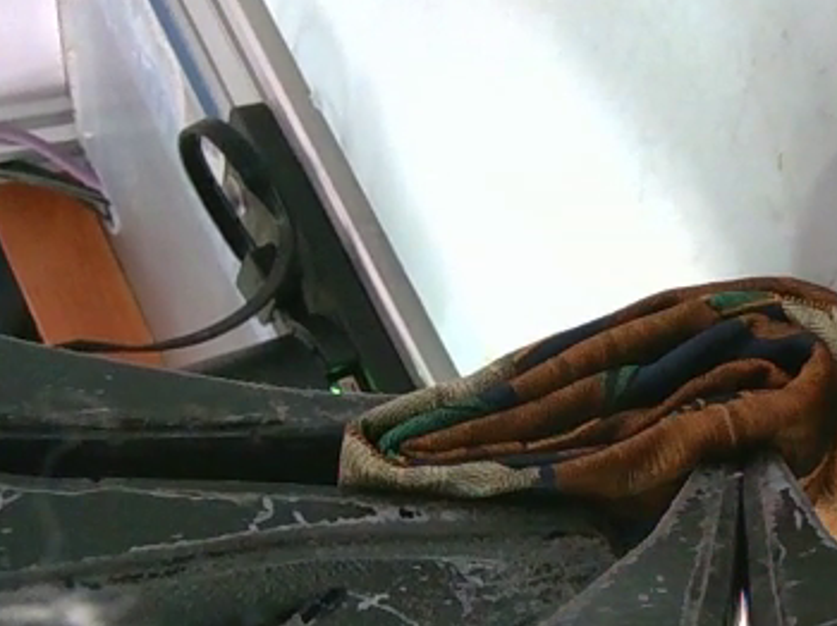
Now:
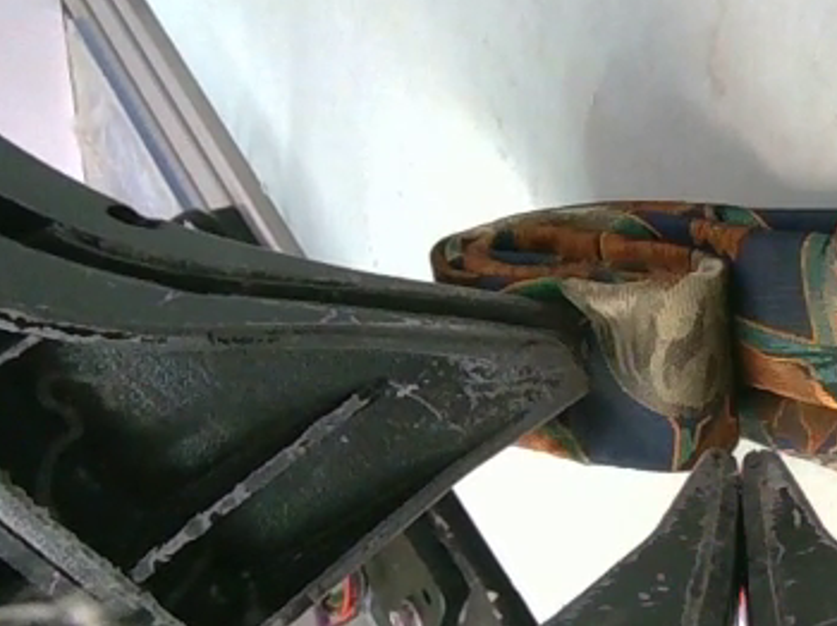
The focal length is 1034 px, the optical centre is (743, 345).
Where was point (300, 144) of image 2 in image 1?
[382, 63]
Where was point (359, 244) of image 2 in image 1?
[462, 225]
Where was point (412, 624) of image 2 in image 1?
out of view
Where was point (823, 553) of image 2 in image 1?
on the gripper
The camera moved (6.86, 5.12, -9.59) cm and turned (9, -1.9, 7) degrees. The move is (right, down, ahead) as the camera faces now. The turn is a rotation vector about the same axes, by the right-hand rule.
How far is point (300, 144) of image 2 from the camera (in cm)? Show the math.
Match in image 1: (382, 63)
Lens distortion: small
Corrected for the turn = (382, 63) rotated by (-9, 1.9, -7) degrees = (408, 275)
Shift in y = 275 − 144 = 131 px
Pixels from centre = 275 − 345 = -70 px
Depth = (focal length × move down − pixels from centre × move ahead) / shift = (1034 × 5.12 − (-70) × (-9.59)) / 131 = (5294.08 − 671.3) / 131 = 4622.78 / 131 = 35.3 cm
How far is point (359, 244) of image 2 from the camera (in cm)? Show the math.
Match in image 1: (462, 225)
Lens distortion: small
Corrected for the turn = (462, 225) rotated by (-9, 1.9, -7) degrees = (497, 421)
Shift in y = 421 − 244 = 177 px
Pixels from centre = 421 − 345 = 76 px
Depth = (focal length × move down − pixels from centre × move ahead) / shift = (1034 × 5.12 − 76 × (-9.59)) / 177 = (5294.08 − (-728.84)) / 177 = 6022.92 / 177 = 34.0 cm
